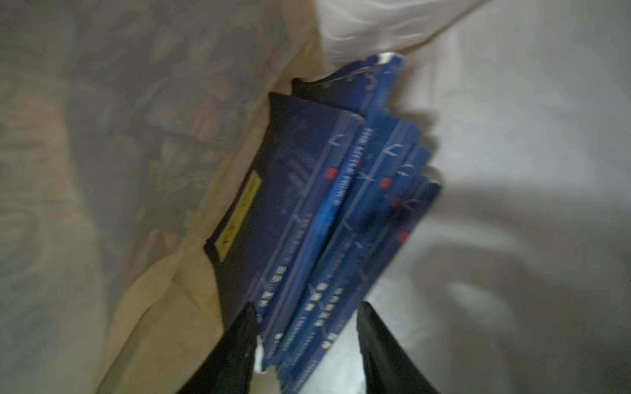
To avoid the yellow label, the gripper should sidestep right.
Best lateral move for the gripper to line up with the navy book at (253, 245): left.
